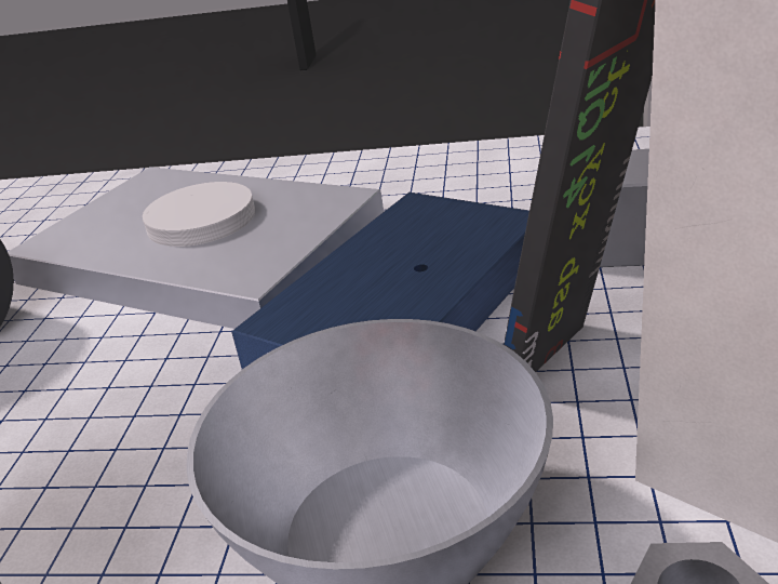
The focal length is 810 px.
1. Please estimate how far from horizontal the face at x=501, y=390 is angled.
roughly 70 deg
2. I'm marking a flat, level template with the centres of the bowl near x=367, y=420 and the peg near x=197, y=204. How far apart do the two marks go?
roughly 189 mm
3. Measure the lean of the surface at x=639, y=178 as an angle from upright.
roughly 88 deg
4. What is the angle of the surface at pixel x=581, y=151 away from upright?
roughly 13 deg
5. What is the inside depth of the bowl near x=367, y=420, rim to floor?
roughly 34 mm
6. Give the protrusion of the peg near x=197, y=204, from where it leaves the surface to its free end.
roughly 7 mm
